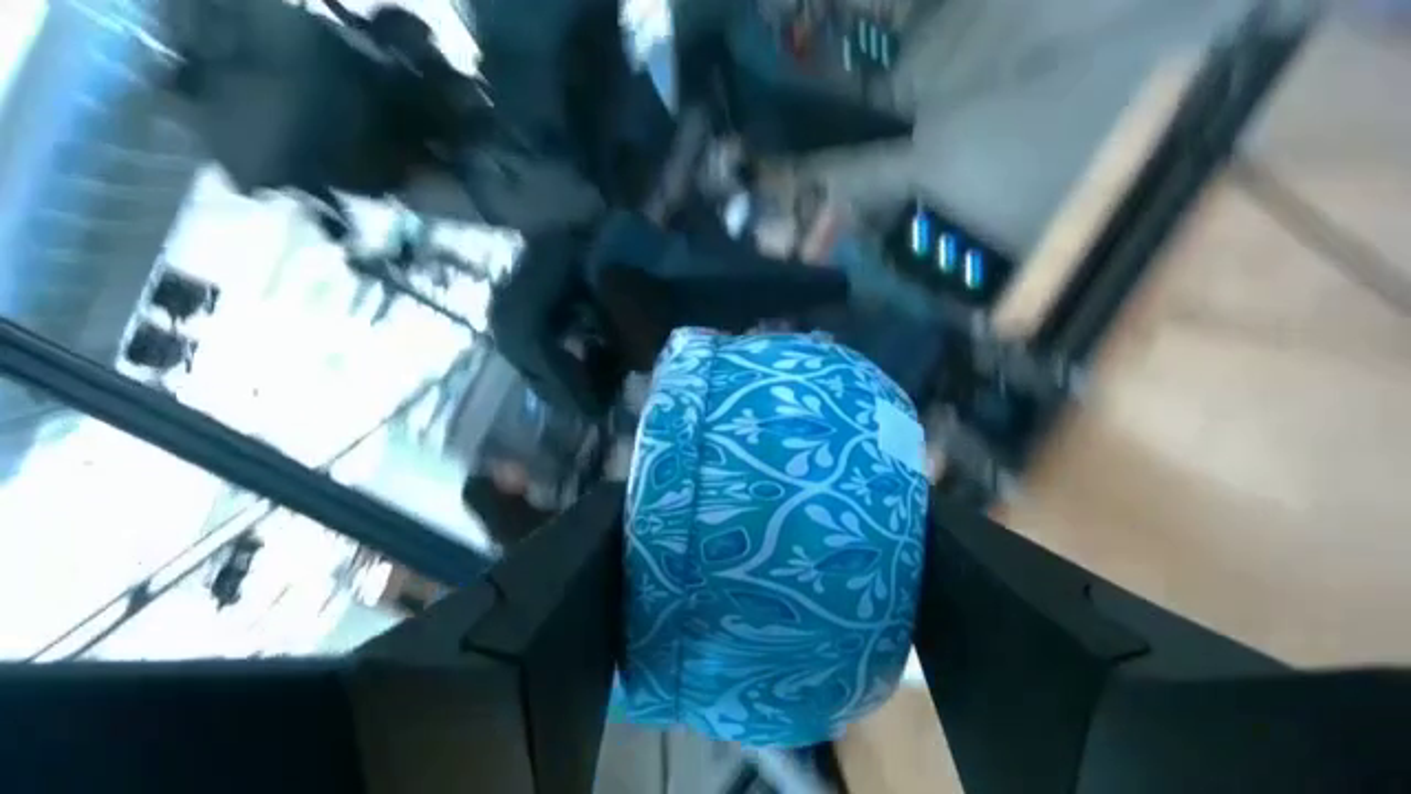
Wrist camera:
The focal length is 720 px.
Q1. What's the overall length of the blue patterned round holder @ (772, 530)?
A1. 5.5cm

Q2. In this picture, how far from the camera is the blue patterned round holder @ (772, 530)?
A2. 8.5cm

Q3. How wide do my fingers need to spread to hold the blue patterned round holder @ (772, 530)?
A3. 3.7cm

